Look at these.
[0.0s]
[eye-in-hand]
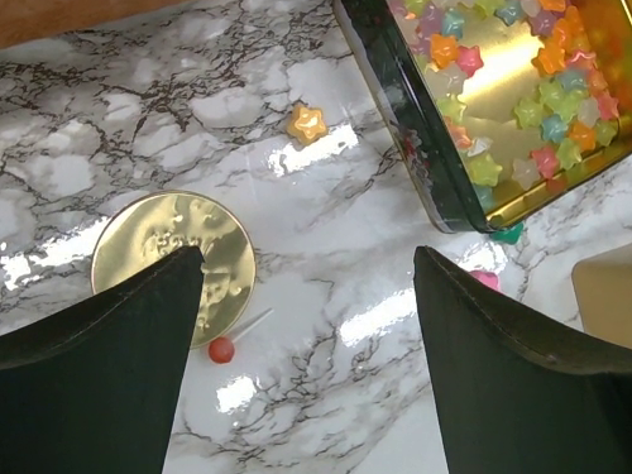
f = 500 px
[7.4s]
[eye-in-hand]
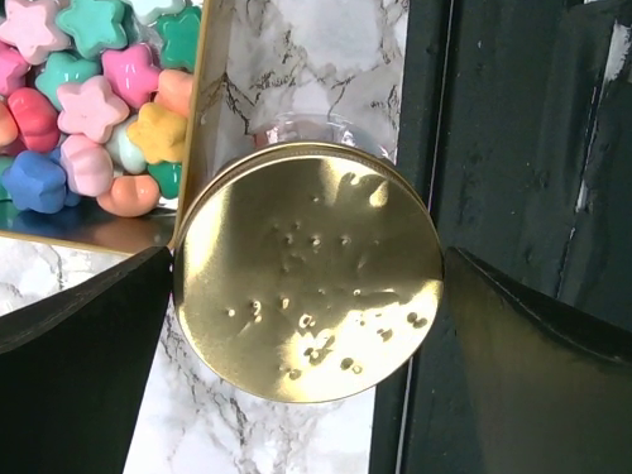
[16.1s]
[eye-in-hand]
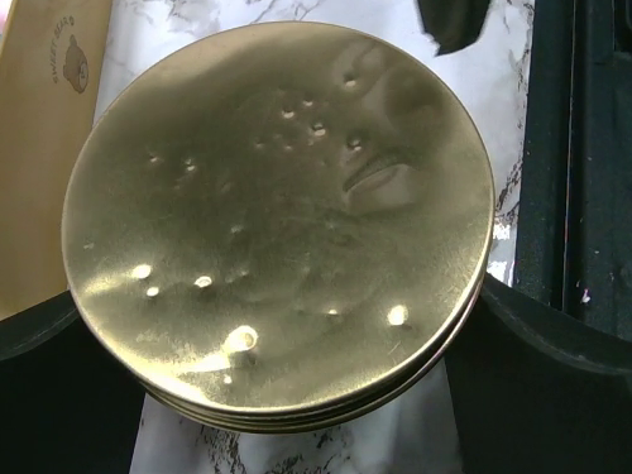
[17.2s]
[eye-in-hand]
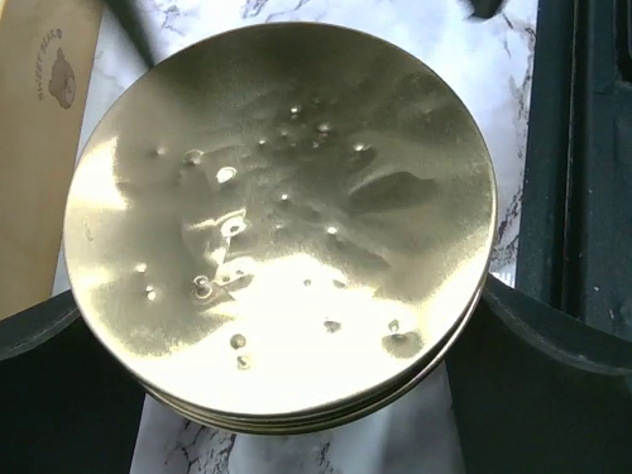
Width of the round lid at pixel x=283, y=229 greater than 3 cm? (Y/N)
Y
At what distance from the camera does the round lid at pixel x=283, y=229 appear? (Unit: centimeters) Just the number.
8.8
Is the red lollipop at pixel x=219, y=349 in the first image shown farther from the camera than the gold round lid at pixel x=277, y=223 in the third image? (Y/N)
Y
